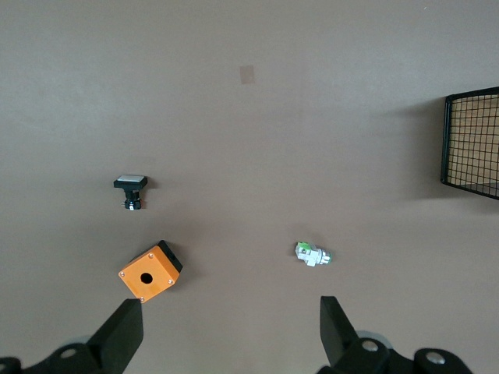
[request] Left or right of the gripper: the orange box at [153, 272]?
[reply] Left, as far as I can tell.
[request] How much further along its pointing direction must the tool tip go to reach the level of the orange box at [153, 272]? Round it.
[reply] 35 cm or so.
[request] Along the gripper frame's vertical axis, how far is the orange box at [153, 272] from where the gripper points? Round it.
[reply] Go 11 cm down.
